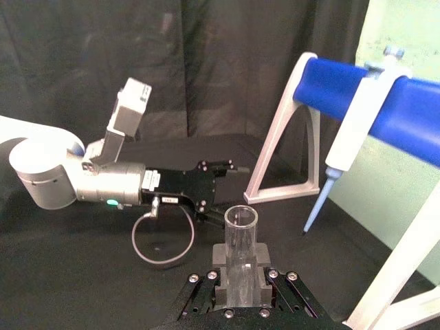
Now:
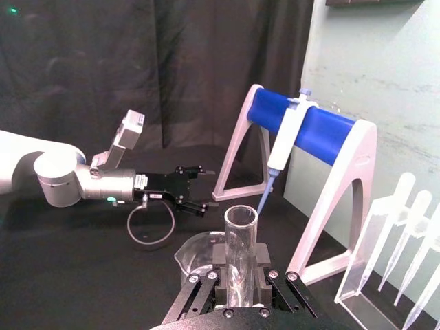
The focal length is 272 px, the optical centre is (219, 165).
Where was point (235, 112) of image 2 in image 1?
[273, 95]
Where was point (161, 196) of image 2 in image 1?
[177, 200]
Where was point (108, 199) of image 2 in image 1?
[108, 201]
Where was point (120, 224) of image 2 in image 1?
[129, 229]
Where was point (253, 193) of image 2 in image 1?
[294, 195]
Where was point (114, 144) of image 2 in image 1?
[108, 128]
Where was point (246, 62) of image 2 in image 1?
[288, 35]
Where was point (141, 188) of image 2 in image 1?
[151, 189]
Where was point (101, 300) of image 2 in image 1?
out of view
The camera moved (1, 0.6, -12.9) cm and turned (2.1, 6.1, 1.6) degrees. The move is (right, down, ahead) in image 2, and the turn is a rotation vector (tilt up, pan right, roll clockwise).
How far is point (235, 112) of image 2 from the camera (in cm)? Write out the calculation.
Match in image 1: (273, 95)
Lens distortion: small
With the camera's turn undone = (273, 95) rotated by (-2.1, -6.1, -1.6) degrees = (241, 105)
Disparity in y = 105 − 112 = -7 px, too small to triangulate
Depth ≈ 97.2 cm
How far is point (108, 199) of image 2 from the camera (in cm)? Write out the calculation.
Match in image 1: (108, 201)
Lens distortion: small
With the camera's turn undone = (108, 201) rotated by (-2.1, -6.1, -1.6) degrees = (73, 217)
Disparity in x = 73 − 108 = -35 px
Pixels from centre = 73 − 219 = -146 px
Depth = (focal length × move right − pixels from centre × move ahead) ÷ disparity = (272 × 1 − (-146) × (-12.9)) ÷ (-35) = (272 − 1883.4) ÷ (-35) = -1611.4 ÷ (-35) = 46.0 cm
